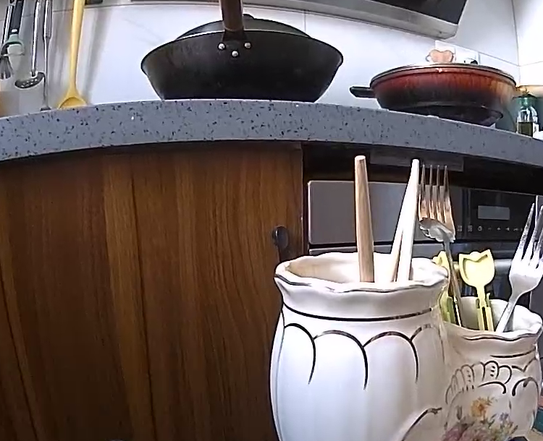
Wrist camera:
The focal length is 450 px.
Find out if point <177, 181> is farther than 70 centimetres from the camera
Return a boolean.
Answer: False
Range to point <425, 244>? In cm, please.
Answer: Approximately 55 centimetres.
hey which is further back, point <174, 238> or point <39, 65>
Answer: Point <39, 65>.
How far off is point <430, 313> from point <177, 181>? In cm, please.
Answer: Approximately 33 centimetres.
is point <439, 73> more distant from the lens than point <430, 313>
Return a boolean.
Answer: True
